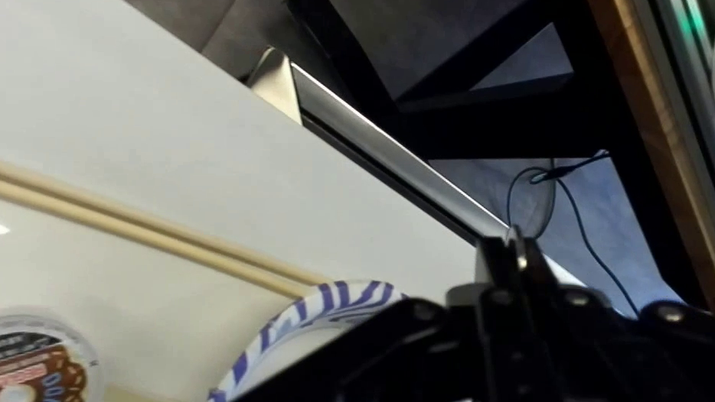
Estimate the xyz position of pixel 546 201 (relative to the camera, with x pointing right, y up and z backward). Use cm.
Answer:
(49.6, -0.1, -144.3)

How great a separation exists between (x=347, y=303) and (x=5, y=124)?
14.7 cm

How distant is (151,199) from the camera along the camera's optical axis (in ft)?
0.796

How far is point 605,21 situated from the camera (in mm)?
527

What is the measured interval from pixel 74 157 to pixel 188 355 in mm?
95

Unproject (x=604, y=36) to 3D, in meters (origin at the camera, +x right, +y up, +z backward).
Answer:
(0.243, 0.162, -0.540)

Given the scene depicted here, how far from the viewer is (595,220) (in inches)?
61.10

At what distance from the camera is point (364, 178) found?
28.8 centimetres

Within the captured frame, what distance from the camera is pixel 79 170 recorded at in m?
0.230

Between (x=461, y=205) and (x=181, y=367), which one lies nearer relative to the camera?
(x=181, y=367)

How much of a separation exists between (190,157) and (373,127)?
130 millimetres

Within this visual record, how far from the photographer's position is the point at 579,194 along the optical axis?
4.970 ft

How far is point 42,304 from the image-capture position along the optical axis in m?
0.226

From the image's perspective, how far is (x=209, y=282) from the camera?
0.835ft

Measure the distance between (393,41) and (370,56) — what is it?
0.215ft

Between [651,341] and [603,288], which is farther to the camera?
[603,288]

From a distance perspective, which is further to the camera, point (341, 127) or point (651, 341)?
point (341, 127)

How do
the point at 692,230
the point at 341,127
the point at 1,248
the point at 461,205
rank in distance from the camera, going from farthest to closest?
the point at 692,230
the point at 461,205
the point at 341,127
the point at 1,248

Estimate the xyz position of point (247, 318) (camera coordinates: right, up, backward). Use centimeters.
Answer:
(-5.0, -5.5, -26.3)

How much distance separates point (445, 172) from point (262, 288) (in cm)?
107.4

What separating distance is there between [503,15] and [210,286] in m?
1.267

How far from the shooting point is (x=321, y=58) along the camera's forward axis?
1172 mm

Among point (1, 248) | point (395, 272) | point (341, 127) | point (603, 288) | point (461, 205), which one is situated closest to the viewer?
point (1, 248)
